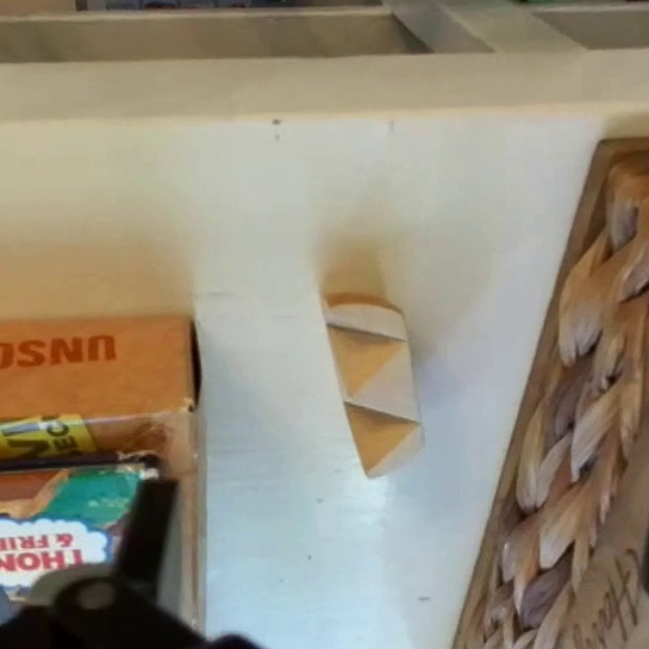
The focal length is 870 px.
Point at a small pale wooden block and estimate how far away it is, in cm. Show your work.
Location: (368, 335)
Edge pixels: (341, 388), (411, 373)
Apparent span = √((411 - 341)² + (388 - 373)²) = 72 px
Actual span ≈ 2.3 cm
Distance = focal length · actual span / apparent span = 870 · 2.3 / 72 = 27.8 cm
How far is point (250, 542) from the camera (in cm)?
35.8
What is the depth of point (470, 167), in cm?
26.8
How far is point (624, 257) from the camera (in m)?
0.250
